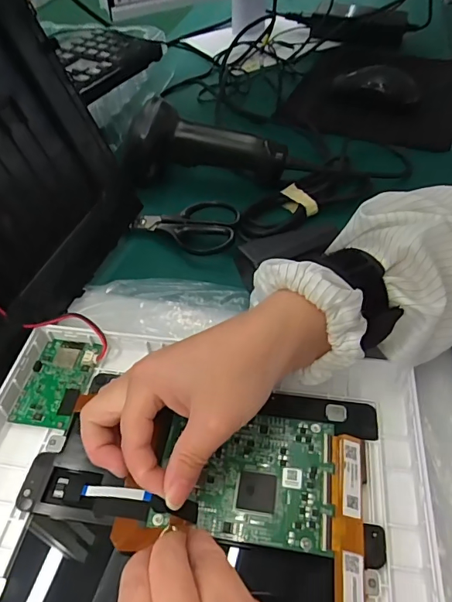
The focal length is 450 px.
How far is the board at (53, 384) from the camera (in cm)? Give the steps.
Endpoints: (76, 341), (35, 426)
True size ≈ 6.2 cm
Apparent size = √((76 - 35)² + (426 - 341)²) = 94 px
Depth = focal length × true size / apparent size = 450 × 6.2 / 94 = 29.7 cm
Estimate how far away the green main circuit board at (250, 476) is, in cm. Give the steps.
Endpoints: (185, 505), (332, 505)
True size ≈ 8.1 cm
Apparent size = 332 - 185 = 147 px
Depth = focal length × true size / apparent size = 450 × 8.1 / 147 = 24.8 cm
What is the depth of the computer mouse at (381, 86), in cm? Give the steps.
Endpoints: (333, 79), (420, 96)
True size ≈ 11.4 cm
Apparent size = √((420 - 333)² + (96 - 79)²) = 89 px
Depth = focal length × true size / apparent size = 450 × 11.4 / 89 = 57.6 cm
